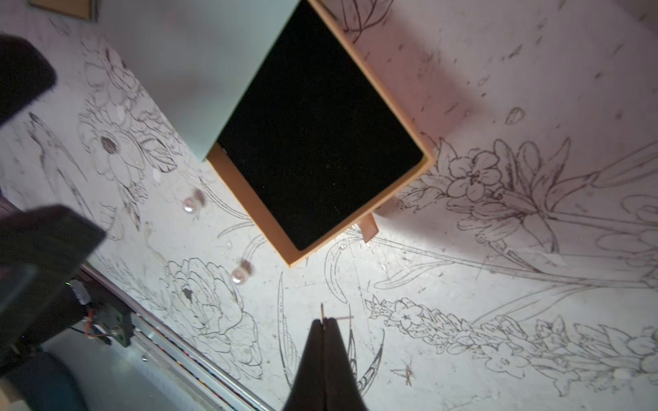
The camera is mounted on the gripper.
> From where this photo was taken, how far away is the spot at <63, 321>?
30.8 centimeters
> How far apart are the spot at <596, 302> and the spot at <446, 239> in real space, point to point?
6.4 centimeters
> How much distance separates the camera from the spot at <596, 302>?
10.1 centimeters
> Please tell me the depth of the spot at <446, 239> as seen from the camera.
12.0 centimeters
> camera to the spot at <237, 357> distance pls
23.3 centimeters
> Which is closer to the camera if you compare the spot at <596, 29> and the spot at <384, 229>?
the spot at <596, 29>
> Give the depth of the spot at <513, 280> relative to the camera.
11.2 centimeters
